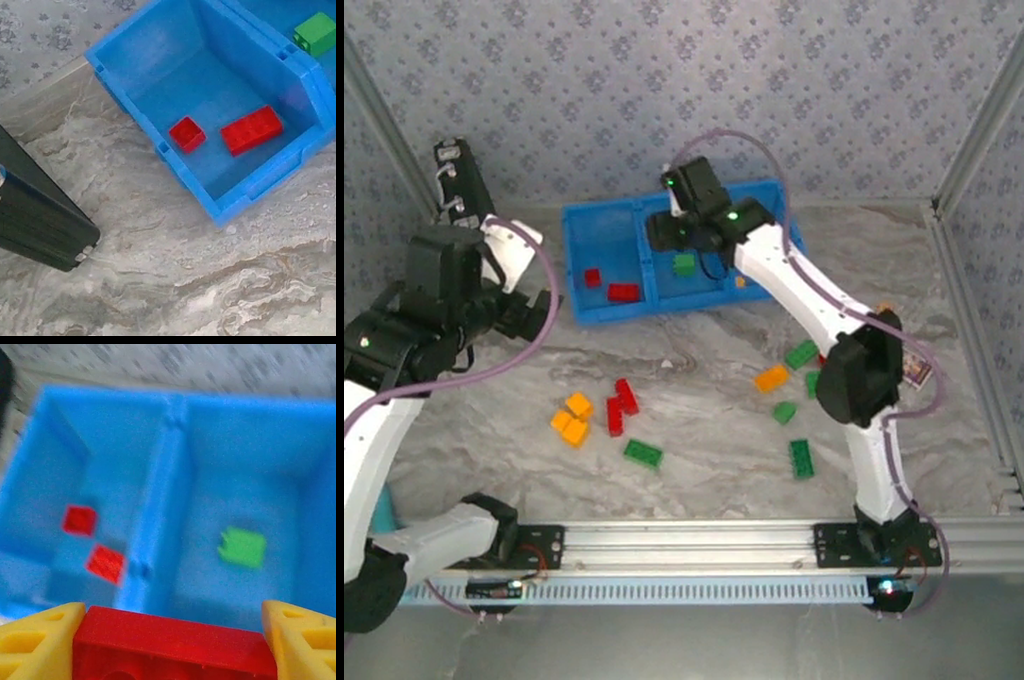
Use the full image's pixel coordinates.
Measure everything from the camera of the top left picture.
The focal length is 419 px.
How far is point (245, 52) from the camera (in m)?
0.454
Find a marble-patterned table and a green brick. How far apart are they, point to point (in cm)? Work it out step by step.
Marble-patterned table: at (222, 268), depth ≈ 44.2 cm
Green brick: at (316, 33), depth ≈ 47.8 cm
Difference across the image ≈ 28.5 cm
Depth difference = 47.8 − 44.2 = 3.6 cm
Total distance = √(difference across the image² + depth difference²) = √(28.5² + 3.6²) = 28.7 cm
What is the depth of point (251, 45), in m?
0.425
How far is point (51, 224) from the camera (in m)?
0.410
